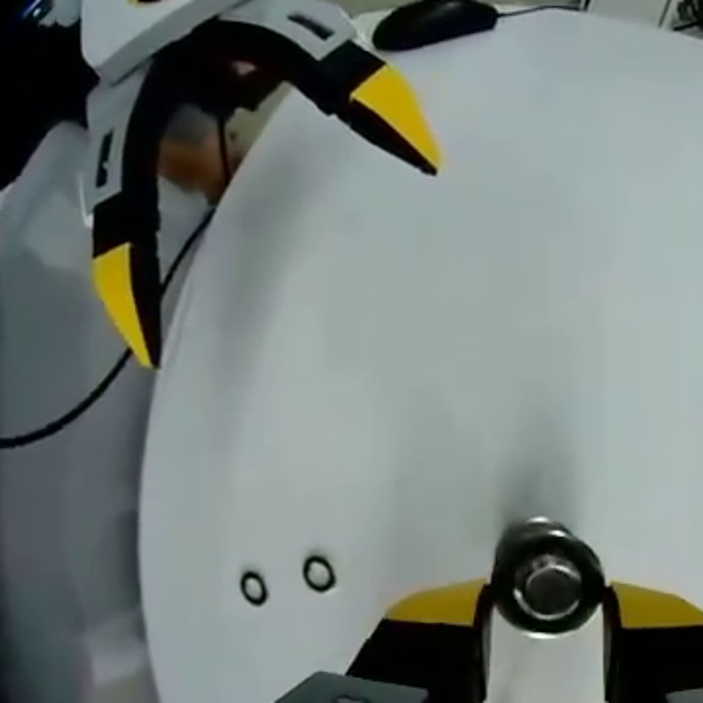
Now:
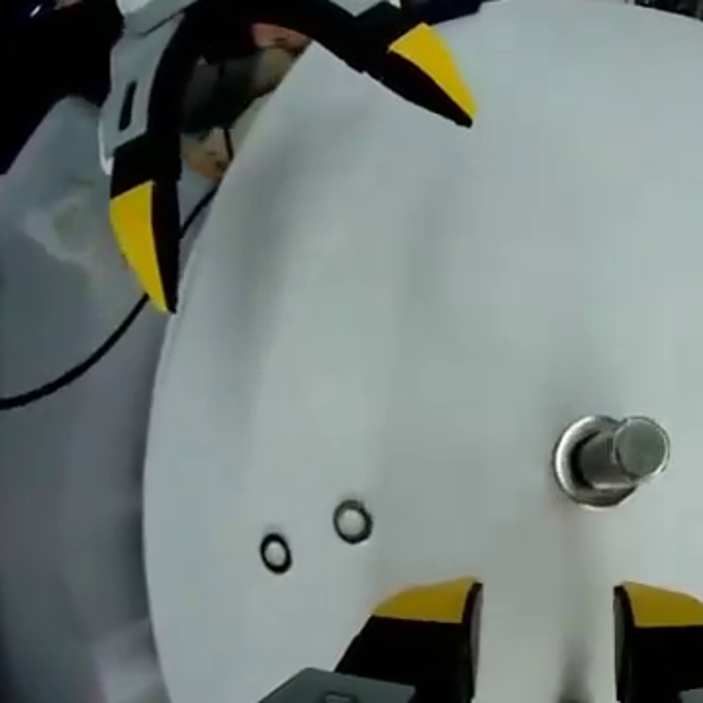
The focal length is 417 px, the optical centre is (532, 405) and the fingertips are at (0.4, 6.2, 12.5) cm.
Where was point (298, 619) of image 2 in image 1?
[272, 646]
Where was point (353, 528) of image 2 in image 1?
[320, 578]
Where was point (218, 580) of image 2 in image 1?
[205, 602]
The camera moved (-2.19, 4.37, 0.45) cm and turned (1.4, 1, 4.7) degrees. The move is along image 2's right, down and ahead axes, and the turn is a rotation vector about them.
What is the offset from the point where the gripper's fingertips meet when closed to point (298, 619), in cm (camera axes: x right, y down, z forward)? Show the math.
In image 1: (272, 646)
Lens distortion: too large to triangulate
Estimated depth ≈ 15.0 cm
Right of the camera ≈ -10.7 cm
Down from the camera ≈ 9.8 cm
Offset = (right, down, depth) − fingertips = (-10.7, 9.8, 15.0) − (0.4, 6.2, 12.5) = (-11.1, 3.6, 2.5) cm
Is that point where the fingertips would close? no
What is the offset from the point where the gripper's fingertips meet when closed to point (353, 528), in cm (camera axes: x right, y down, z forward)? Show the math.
In image 1: (320, 578)
Lens distortion: too large to triangulate
Estimated depth ≈ 16.1 cm
Right of the camera ≈ -7.7 cm
Down from the camera ≈ 5.3 cm
Offset = (right, down, depth) − fingertips = (-7.7, 5.3, 16.1) − (0.4, 6.2, 12.5) = (-8.1, -0.9, 3.6) cm
Is that point where the fingertips would close? no
